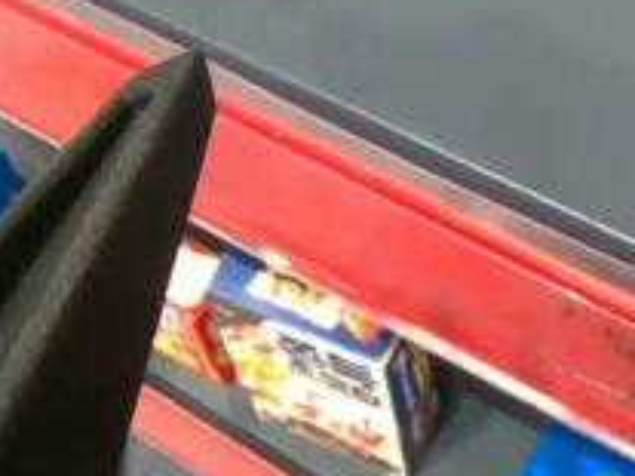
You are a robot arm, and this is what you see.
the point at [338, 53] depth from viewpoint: 28 cm
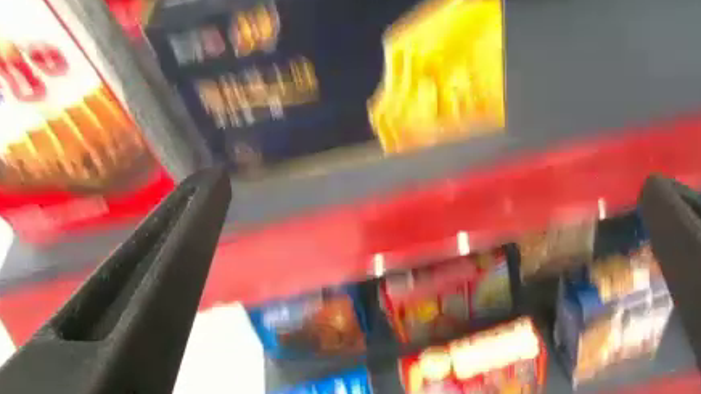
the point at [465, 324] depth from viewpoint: 62 cm
